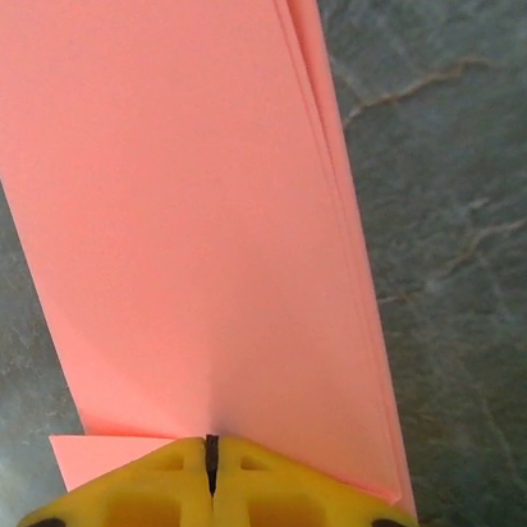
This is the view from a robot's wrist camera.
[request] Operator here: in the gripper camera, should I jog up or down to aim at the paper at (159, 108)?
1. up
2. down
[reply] 1.
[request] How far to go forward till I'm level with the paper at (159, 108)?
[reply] 1.4 cm.
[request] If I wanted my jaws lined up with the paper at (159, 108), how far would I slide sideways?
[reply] Left 1.0 cm.
